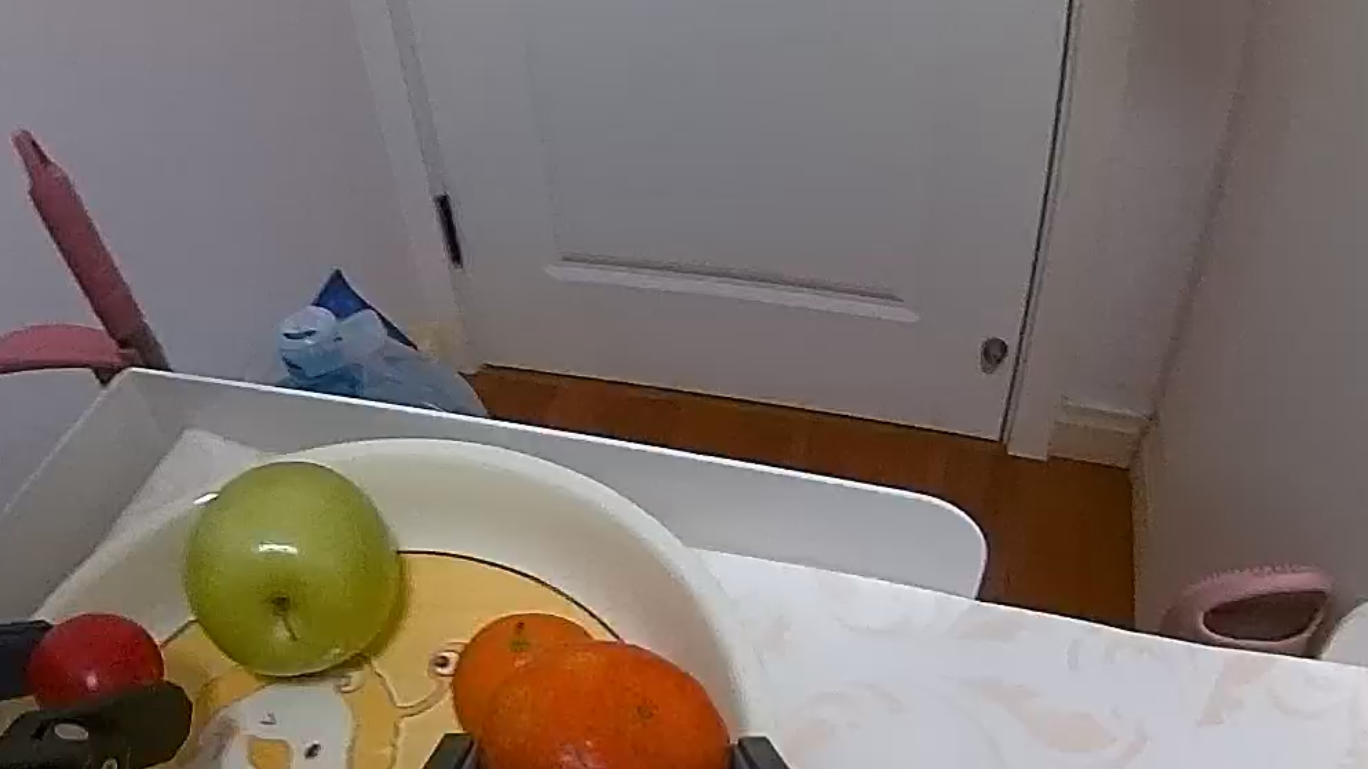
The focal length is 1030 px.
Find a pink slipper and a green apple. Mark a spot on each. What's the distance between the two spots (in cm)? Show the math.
Pink slipper: at (1261, 605), depth ≈ 55.4 cm
Green apple: at (289, 556), depth ≈ 23.4 cm
Offset across the image ≈ 49.3 cm
Depth offset = 55.4 − 23.4 = 32.0 cm
Distance = √(offset across the image² + depth offset²) = √(49.3² + 32.0²) = 58.8 cm
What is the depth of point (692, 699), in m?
0.136
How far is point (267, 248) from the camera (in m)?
1.083
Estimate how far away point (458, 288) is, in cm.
142.6
